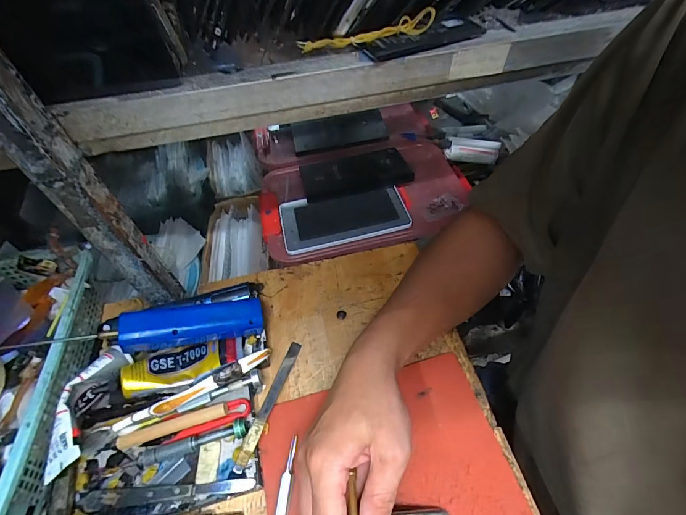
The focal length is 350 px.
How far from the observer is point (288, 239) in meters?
0.510

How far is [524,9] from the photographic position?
0.299m

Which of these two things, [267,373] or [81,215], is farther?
[267,373]

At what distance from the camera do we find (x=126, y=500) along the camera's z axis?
28.9cm

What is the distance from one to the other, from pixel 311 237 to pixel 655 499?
1.363 ft

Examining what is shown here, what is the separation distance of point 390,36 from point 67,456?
41.4cm

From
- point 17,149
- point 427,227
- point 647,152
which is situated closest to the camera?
point 647,152

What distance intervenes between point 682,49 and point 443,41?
145mm

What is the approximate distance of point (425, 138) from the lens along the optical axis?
611 mm

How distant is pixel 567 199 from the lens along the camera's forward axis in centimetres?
27.7

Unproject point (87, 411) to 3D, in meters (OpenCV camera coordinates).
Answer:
(-0.241, 0.145, 0.334)

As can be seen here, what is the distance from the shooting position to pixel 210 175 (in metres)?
0.685

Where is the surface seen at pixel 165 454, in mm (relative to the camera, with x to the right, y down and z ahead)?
(-156, 172, 310)

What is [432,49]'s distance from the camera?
27.6 cm

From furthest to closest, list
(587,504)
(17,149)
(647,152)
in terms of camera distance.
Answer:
(587,504) > (17,149) > (647,152)

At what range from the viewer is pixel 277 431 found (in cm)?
32.6

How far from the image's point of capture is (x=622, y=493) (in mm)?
259

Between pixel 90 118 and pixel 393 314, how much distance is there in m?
0.284

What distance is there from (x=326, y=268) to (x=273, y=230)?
4.95 inches

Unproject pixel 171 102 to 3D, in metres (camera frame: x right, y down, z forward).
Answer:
(-0.129, -0.117, 0.266)

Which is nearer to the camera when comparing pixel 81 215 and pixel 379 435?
pixel 379 435

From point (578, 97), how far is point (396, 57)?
0.137 m

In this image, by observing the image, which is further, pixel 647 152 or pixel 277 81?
pixel 277 81
